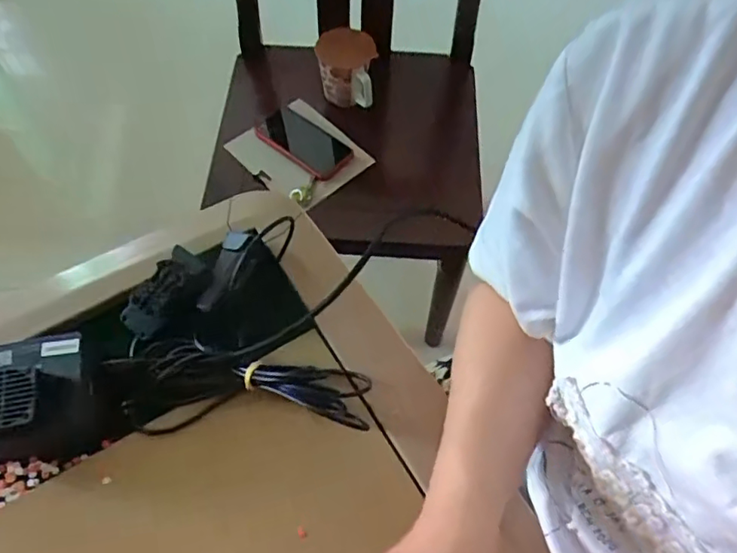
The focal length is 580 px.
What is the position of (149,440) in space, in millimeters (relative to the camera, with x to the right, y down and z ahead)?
(-159, 119, 420)

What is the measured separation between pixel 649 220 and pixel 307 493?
0.31 metres

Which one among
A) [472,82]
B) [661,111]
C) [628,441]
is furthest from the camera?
[472,82]

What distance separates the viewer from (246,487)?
16.70 inches

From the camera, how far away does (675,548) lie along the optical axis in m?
0.30

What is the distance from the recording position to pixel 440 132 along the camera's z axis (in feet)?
3.67

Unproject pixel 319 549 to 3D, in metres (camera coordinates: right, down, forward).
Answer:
(-0.036, 0.203, 0.431)

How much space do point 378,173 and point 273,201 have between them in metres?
0.50

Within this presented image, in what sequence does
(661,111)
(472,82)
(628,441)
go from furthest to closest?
(472,82)
(628,441)
(661,111)

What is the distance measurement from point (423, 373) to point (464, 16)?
0.81 meters

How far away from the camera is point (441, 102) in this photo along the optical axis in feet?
3.65

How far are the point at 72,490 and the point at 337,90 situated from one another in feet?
2.51

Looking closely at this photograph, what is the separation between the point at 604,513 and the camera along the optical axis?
36.3 centimetres

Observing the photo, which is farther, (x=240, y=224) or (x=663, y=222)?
(x=240, y=224)

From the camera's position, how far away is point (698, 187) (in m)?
0.23

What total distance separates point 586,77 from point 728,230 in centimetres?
8.7

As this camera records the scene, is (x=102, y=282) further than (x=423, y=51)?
No

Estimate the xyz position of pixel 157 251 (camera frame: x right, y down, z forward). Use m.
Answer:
(-0.178, -0.021, 0.489)

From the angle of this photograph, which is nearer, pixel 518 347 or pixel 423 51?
pixel 518 347

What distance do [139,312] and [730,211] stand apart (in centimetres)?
39.6

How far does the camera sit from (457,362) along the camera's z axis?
395 millimetres

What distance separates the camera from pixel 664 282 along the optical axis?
259 millimetres

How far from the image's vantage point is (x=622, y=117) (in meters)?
0.24
